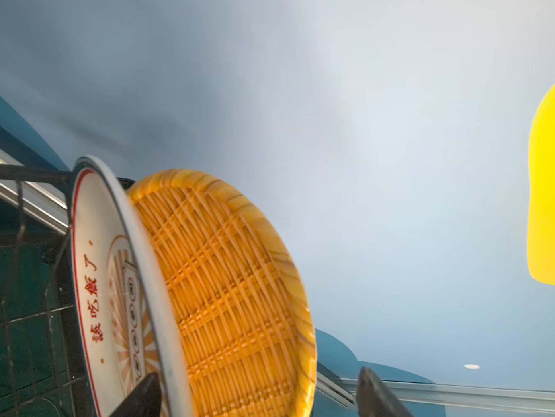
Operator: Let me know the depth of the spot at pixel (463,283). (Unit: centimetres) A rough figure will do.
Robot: The spot at pixel (463,283) sits about 34 cm away.
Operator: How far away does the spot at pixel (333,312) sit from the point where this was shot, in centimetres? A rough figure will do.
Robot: The depth is 47 cm.
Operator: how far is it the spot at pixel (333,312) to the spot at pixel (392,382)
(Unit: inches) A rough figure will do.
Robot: It comes to 17 in.
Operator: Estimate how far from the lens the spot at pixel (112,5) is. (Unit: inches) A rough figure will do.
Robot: Looks like 7 in.
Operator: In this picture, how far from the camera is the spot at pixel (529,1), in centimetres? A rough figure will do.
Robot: The camera is 15 cm from the spot at pixel (529,1).
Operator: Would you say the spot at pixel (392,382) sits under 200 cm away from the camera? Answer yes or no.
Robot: Yes
